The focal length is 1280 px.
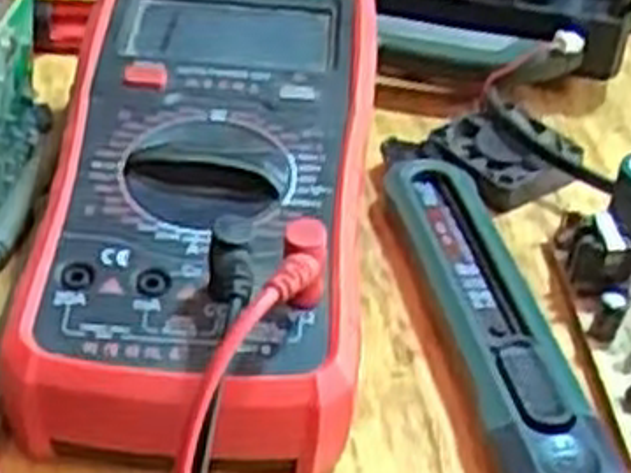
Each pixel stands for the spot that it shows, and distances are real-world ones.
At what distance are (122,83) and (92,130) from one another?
0.023 meters

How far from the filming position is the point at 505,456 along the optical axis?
12.56 inches

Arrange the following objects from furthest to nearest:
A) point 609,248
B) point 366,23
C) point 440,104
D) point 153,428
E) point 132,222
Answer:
point 440,104
point 366,23
point 609,248
point 132,222
point 153,428

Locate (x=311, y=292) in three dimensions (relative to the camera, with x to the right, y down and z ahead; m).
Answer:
(-0.001, 0.014, 0.313)

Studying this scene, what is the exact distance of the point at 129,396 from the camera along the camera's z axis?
30.0 cm

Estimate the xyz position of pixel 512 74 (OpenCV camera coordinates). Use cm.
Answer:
(6.9, -5.7, 45.0)

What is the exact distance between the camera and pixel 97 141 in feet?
1.172

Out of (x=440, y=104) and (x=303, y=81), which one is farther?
(x=440, y=104)

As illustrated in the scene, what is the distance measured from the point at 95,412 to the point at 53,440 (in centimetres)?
2.0

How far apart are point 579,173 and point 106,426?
19.3cm

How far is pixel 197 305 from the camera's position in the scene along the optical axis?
1.042 feet

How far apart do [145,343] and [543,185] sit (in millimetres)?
170

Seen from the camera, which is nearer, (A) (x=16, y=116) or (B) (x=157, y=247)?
(B) (x=157, y=247)

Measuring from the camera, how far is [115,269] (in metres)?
0.324

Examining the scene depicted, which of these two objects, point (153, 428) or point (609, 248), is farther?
point (609, 248)

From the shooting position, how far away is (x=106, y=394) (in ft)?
0.983

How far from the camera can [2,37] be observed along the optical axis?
0.371 m

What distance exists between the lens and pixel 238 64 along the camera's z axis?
15.23 inches

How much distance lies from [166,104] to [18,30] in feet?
0.178

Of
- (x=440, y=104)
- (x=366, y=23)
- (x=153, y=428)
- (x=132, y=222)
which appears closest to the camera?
(x=153, y=428)

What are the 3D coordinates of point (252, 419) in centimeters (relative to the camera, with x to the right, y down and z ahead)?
(-1.5, 4.3, 30.4)

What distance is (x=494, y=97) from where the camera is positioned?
1.477ft

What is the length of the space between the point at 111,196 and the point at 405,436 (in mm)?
101
